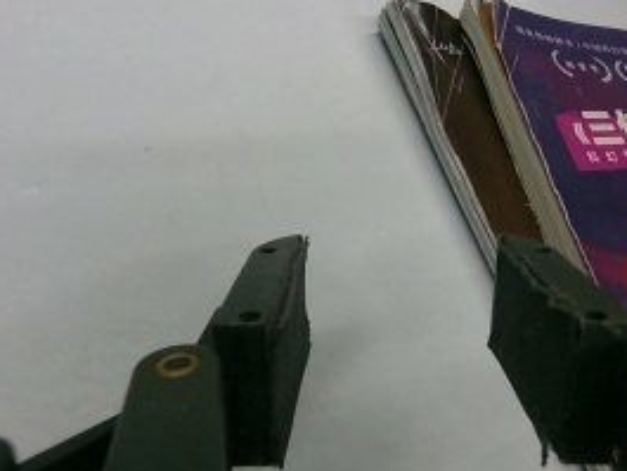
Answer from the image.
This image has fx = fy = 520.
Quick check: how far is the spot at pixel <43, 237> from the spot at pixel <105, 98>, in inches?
1.9 inches
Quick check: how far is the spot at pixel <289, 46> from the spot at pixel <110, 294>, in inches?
4.3 inches
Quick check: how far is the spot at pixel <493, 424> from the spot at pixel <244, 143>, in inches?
4.2 inches
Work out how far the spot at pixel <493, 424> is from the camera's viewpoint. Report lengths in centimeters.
12.8 centimeters
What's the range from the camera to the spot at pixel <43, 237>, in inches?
5.2 inches
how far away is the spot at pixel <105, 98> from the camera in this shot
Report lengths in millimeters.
158 millimeters
